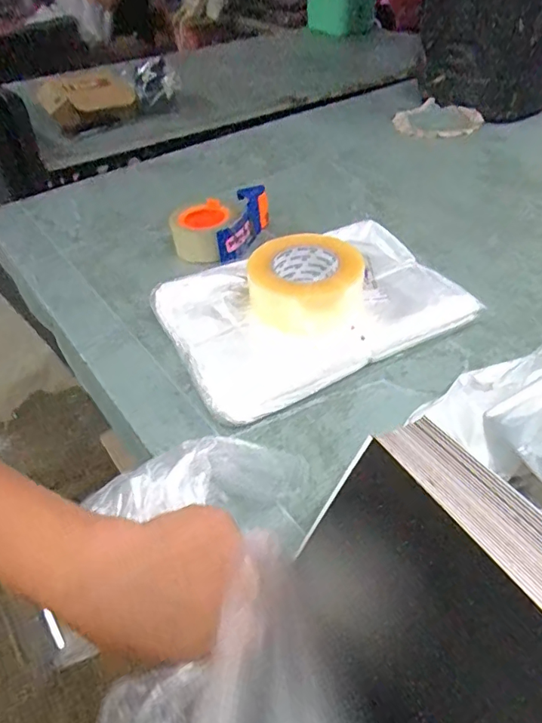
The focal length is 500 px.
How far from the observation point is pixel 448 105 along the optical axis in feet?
3.927

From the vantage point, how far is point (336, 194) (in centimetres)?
87.7

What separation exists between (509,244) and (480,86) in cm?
60.9

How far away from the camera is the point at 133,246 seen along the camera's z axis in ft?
2.627

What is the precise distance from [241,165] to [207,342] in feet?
1.883

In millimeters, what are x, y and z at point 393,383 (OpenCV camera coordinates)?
(134, 23, 543)

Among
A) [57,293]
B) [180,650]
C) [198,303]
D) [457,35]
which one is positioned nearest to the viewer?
[180,650]

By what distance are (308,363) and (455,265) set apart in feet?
1.021

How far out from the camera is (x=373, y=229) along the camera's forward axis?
0.709 meters

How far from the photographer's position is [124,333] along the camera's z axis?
2.117ft

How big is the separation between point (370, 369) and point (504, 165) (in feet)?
2.108

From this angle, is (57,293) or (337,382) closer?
(337,382)

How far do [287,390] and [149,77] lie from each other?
1.771m

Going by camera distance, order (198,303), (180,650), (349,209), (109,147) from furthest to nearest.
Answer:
(109,147)
(349,209)
(198,303)
(180,650)

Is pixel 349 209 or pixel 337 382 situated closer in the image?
pixel 337 382

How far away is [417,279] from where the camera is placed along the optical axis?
635 millimetres

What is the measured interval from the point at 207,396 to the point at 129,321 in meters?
0.213

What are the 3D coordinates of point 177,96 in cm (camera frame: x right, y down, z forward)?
(-34.3, -96.5, 181.9)

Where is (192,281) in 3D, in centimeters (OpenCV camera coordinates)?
(-9.9, -10.1, 62.5)

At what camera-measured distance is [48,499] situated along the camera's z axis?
0.266 m

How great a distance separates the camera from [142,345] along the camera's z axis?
2.018 feet

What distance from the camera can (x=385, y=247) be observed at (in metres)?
0.687

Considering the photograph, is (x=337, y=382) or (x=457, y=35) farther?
(x=457, y=35)
